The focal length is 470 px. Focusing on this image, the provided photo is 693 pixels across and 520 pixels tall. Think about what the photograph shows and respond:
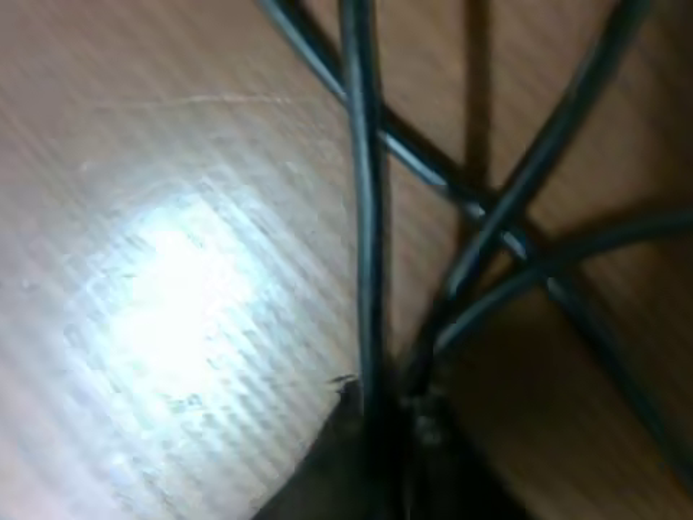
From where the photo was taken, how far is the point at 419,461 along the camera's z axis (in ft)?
0.221

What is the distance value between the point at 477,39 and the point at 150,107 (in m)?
0.065

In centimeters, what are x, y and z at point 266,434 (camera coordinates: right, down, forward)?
(-1.7, 3.8, 10.4)

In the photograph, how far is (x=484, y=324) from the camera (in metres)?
0.090

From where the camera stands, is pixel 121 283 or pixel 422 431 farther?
pixel 121 283

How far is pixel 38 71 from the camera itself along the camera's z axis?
98 millimetres

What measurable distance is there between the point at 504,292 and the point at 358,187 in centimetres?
3.5

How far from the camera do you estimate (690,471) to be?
3.49 inches

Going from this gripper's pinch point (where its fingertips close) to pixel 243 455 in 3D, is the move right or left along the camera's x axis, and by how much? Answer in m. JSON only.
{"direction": "left", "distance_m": 0.030}

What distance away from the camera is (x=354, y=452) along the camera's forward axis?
73 millimetres

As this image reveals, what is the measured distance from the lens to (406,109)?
0.088 metres

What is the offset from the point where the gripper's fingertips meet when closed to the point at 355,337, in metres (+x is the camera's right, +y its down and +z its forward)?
(-0.005, -0.018, 0.002)

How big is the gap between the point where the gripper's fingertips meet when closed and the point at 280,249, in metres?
0.042

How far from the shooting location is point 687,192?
0.082 meters

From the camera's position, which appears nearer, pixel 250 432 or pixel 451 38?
pixel 451 38

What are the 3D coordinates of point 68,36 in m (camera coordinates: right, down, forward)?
(-0.055, -0.044, 0.096)

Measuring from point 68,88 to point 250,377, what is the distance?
0.228 ft

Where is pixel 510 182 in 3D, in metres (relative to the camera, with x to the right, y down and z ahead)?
(0.031, -0.015, 0.086)

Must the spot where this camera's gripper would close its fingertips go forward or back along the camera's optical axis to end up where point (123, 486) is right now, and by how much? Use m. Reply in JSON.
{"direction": "forward", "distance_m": 0.017}

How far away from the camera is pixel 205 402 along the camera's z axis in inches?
4.13

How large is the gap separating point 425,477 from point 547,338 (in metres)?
0.042

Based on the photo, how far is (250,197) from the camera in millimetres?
96

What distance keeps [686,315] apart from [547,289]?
0.090 ft
